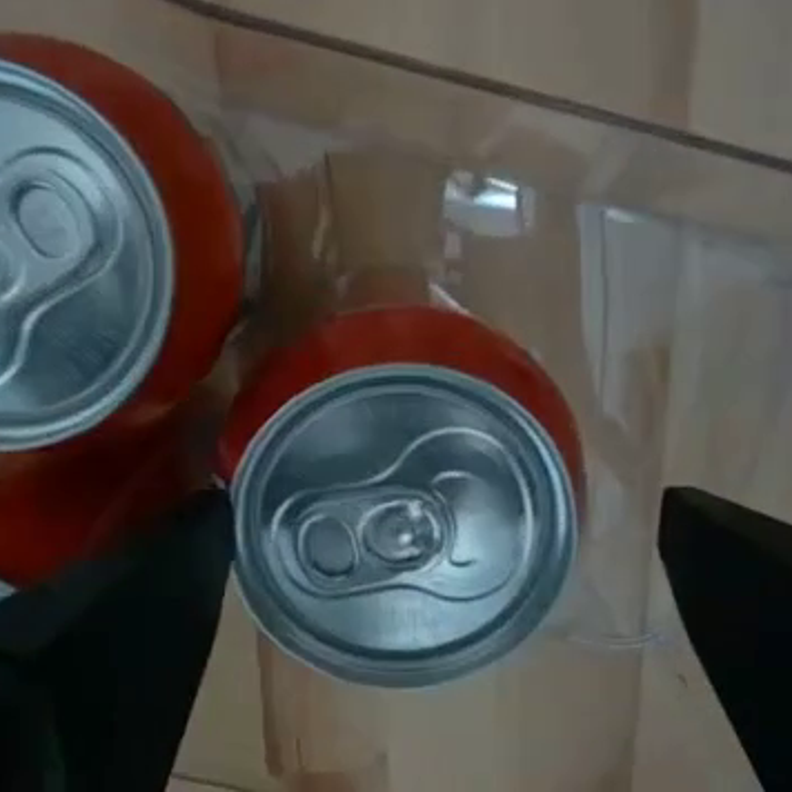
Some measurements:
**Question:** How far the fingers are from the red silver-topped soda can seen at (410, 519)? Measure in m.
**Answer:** 0.005 m

